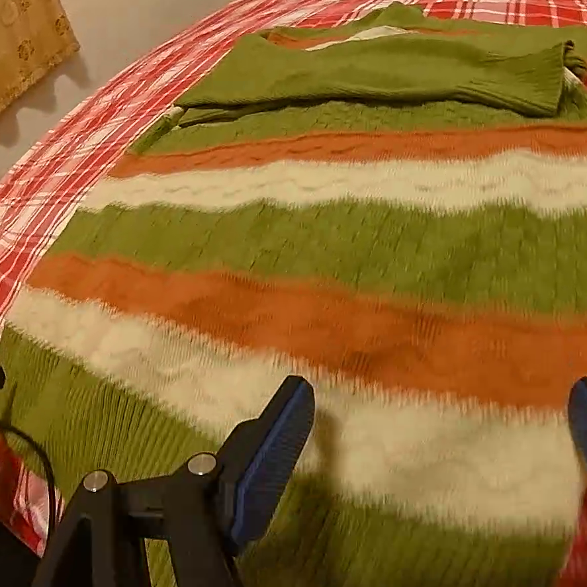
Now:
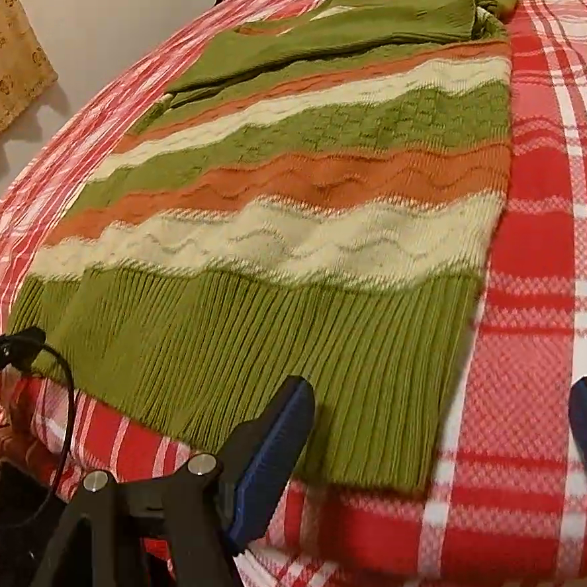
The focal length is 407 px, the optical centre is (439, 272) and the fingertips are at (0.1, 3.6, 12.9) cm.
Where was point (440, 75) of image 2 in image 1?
[527, 181]
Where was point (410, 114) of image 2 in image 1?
[490, 247]
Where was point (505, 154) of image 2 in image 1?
out of view
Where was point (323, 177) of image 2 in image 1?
[368, 329]
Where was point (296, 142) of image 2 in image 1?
[329, 257]
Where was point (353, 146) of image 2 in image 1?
[410, 287]
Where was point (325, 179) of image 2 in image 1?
[370, 334]
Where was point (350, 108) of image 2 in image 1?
[405, 215]
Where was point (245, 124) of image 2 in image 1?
[261, 197]
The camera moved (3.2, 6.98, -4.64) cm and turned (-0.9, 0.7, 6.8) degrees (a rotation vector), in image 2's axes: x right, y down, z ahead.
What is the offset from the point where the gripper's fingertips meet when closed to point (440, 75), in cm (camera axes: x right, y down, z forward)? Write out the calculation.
In image 1: (527, 181)
Lens distortion: too large to triangulate
Depth by eye ≈ 22.3 cm
Right of the camera ≈ 0.0 cm
Down from the camera ≈ -11.8 cm
From the fingertips = (right, down, depth) - fingertips = (0.0, -11.8, 22.3) - (0.1, 3.6, 12.9) = (-0.1, -15.4, 9.4) cm
Between the fingers? no
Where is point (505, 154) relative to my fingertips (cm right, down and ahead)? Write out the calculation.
In image 1: out of view, so can't triangulate
Depth by eye ≈ 18.2 cm
Right of the camera ≈ 3.0 cm
Down from the camera ≈ -5.5 cm
From the fingertips = (right, down, depth) - fingertips = (3.0, -5.5, 18.2) - (0.1, 3.6, 12.9) = (2.9, -9.1, 5.3) cm
Between the fingers? no
